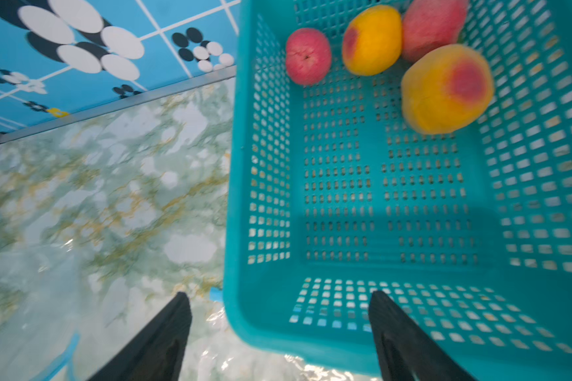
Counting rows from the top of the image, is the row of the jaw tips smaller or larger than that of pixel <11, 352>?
Smaller
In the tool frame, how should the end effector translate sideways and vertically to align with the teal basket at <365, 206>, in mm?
Right by 102 millimeters; down by 51 millimeters
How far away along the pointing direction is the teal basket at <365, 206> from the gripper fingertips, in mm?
Roughly 150 millimeters
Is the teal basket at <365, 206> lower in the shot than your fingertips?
No
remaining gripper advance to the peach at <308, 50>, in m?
Roughly 0.231 meters
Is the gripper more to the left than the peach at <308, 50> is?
Yes
